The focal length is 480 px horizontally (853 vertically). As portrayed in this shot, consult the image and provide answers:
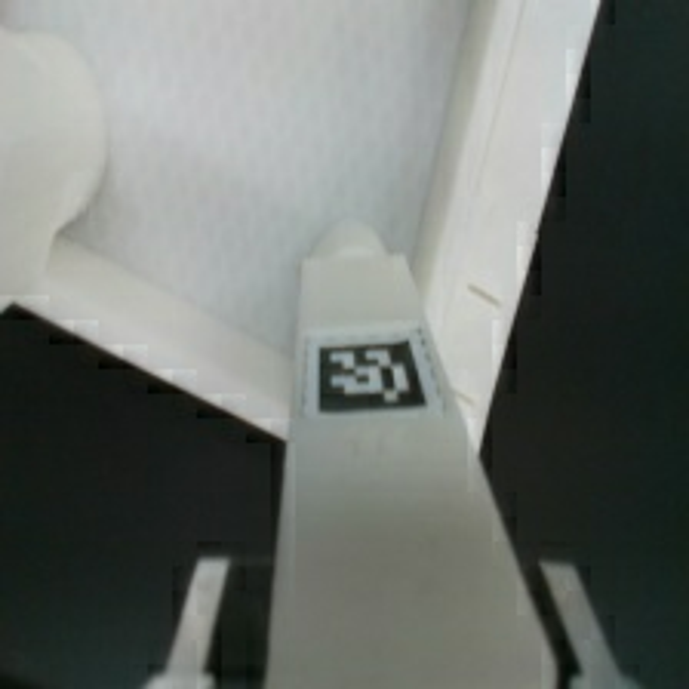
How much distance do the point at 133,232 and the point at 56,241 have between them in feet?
0.079

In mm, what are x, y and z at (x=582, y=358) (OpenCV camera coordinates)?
(92, 4, 192)

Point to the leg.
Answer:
[386,493]

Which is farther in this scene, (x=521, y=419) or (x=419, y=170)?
(x=521, y=419)

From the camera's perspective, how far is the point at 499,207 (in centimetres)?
14.8

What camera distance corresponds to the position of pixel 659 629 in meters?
0.219

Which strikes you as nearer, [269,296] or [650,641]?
[269,296]

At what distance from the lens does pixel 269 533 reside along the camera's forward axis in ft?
0.647

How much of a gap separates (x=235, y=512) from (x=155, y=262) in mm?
63

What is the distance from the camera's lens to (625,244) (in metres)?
0.185

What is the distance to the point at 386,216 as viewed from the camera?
0.176 metres

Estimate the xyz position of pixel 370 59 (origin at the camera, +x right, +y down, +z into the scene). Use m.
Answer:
(0.007, -0.054, 0.166)

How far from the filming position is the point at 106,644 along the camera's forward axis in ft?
0.659

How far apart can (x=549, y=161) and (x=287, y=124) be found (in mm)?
85

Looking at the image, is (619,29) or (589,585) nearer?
(619,29)

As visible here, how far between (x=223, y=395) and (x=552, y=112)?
0.366ft

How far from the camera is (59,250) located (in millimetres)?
160

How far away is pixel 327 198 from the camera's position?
0.570ft
